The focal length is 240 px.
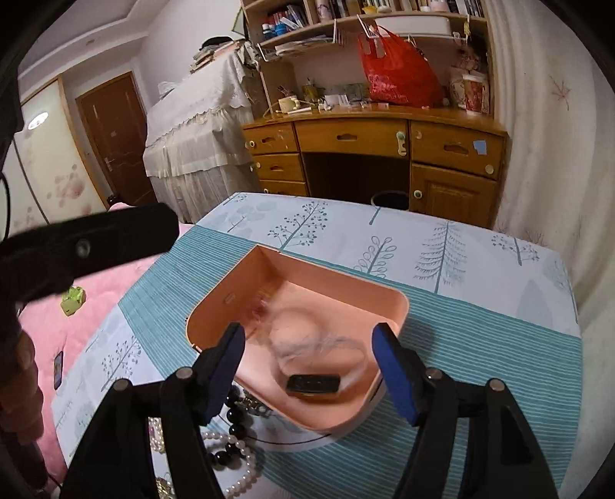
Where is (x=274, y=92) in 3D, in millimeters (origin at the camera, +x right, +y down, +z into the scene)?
(-200, -1010, 1098)

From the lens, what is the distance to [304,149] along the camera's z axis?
3.167 feet

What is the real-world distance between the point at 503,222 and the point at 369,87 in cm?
76.6

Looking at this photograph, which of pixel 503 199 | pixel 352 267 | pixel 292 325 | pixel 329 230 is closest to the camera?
pixel 292 325

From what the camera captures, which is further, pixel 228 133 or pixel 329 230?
pixel 228 133

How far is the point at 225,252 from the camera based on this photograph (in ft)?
1.156

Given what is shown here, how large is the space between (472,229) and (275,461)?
36.2 cm

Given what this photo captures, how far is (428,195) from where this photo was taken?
2.563 ft

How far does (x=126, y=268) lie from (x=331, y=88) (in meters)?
1.421

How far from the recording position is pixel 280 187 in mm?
1211

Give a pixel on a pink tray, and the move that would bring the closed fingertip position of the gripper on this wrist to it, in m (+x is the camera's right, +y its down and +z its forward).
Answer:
(227,296), offset (-0.088, -0.002, 0.111)

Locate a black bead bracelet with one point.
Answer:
[231,415]

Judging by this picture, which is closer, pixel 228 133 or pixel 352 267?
pixel 352 267

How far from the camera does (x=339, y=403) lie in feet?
0.546

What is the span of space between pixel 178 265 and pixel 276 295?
0.212 m

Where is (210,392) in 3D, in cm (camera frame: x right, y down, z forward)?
(-3.4, 4.5, 6.8)

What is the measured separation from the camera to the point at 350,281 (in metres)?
0.208

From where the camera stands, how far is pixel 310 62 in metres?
1.056

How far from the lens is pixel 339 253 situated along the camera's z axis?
0.298 metres
